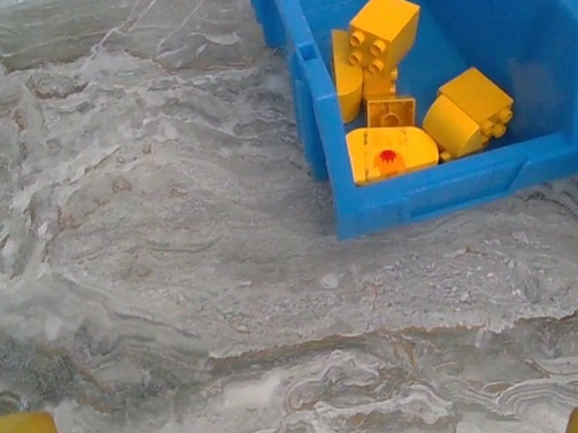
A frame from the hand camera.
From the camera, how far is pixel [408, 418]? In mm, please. About 285 millimeters.
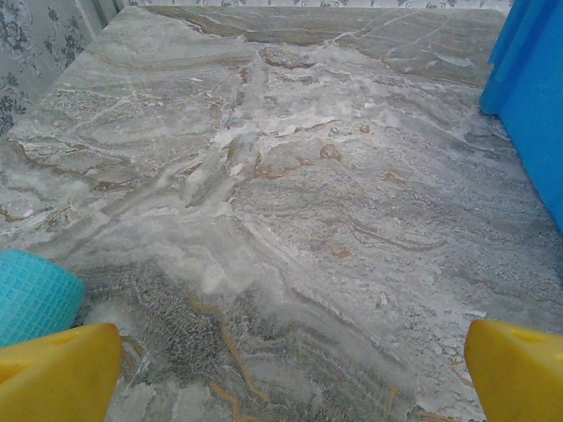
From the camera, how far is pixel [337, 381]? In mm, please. About 141 millimeters.
